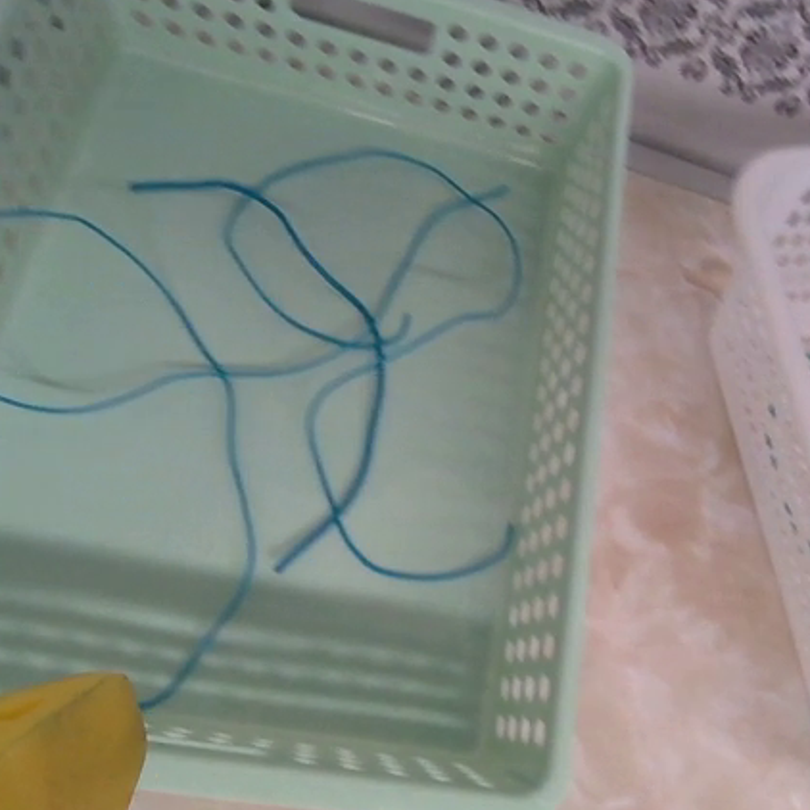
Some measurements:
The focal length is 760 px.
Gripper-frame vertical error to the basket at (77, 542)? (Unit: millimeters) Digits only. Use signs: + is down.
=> 97
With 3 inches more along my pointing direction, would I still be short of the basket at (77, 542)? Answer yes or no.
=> yes
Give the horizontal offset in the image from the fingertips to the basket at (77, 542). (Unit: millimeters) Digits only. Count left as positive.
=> 177
